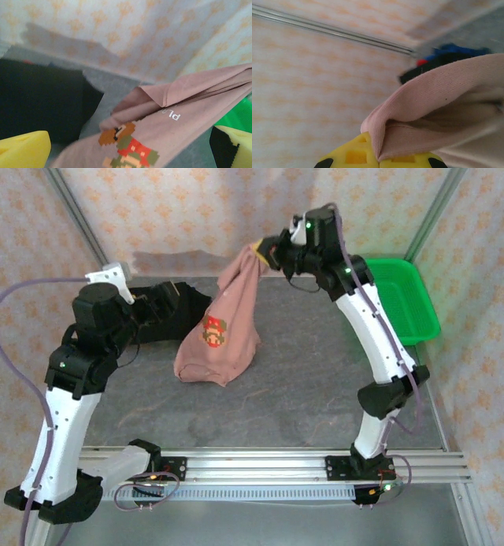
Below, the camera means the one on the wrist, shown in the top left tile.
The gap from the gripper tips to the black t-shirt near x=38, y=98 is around 15.9 in.
